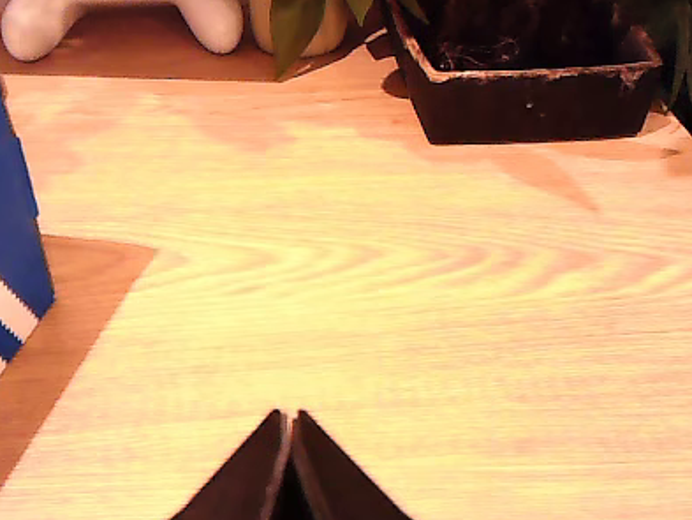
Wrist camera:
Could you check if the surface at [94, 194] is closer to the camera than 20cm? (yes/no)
no
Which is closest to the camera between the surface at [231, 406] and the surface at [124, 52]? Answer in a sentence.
The nearer one is the surface at [231, 406].
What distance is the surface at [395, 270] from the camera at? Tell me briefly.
About 35.7cm from the camera.
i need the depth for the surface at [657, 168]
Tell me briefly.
43.2cm from the camera.
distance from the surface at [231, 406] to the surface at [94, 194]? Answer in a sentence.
I get 16.2cm.
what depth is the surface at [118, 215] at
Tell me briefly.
Around 38.3cm.
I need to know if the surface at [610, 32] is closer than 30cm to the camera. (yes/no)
no
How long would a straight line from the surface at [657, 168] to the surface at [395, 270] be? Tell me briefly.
Somewhere around 16.6cm.
